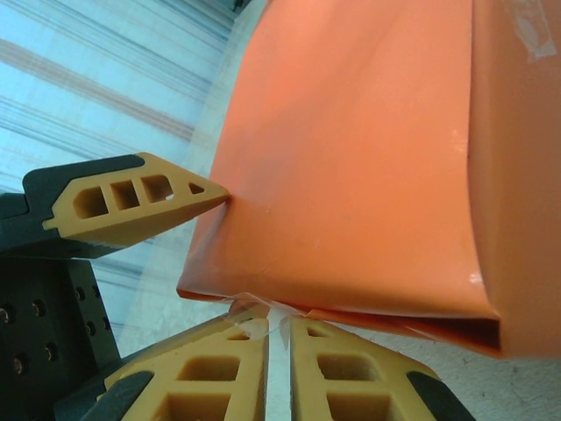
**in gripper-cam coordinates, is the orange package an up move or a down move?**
Up.

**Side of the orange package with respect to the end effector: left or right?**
Right.

